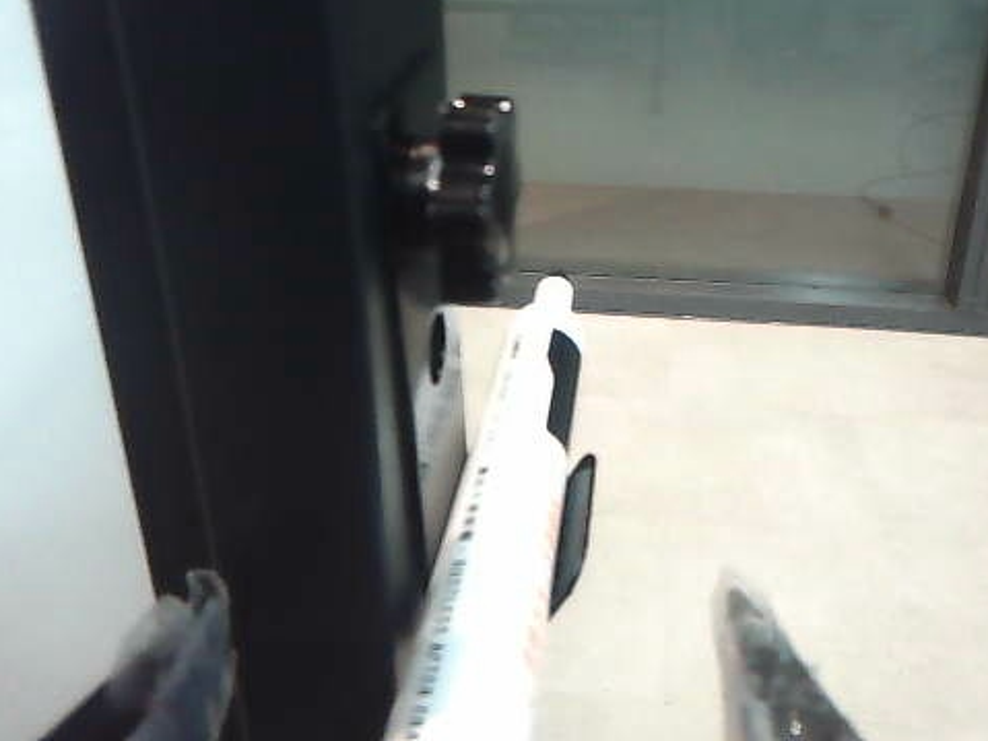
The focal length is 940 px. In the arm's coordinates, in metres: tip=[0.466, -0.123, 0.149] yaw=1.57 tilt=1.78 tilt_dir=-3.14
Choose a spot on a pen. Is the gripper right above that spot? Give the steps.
Pen: at (498, 545)
Spot straight below the gripper: (472, 681)
Offset right in the image ≈ 0.001 m
Offset up in the image ≈ 0.018 m
Image right, in the arm's axes = (cos(yaw), sin(yaw)) = (cos(1.57), sin(1.57)) = (0.001, 1.000)
Image up, in the arm's axes = (-sin(yaw), cos(yaw)) = (-1.000, 0.001)
Move = offset right × image right + offset up × image up = 0.001 × (0.001, 1.000) + 0.018 × (-1.000, 0.001) = (-0.018, 0.001) m
Goal = tip + move = (0.466, -0.123) + (-0.018, 0.001) = (0.448, -0.122) m
Length of the move = √((-0.018)² + 0.001²) = 0.018 m
Lined up (within 0.02 m)? 0.018 < 0.02, so yes
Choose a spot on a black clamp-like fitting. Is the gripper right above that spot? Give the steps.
Black clamp-like fitting: at (454, 188)
Spot straight below the gripper: (472, 681)
Offset right in the image ≈ -0.003 m
Offset up in the image ≈ 0.012 m
Image right, in the arm's axes = (cos(yaw), sin(yaw)) = (cos(1.57), sin(1.57)) = (0.001, 1.000)
Image up, in the arm's axes = (-sin(yaw), cos(yaw)) = (-1.000, 0.001)
Move = offset right × image right + offset up × image up = -0.003 × (0.001, 1.000) + 0.012 × (-1.000, 0.001) = (-0.012, -0.003) m
Goal = tip + move = (0.466, -0.123) + (-0.012, -0.003) = (0.454, -0.126) m
Length of the move = √((-0.012)² + (-0.003)²) = 0.012 m
Lined up (within 0.02 m)? 0.012 < 0.02, so yes
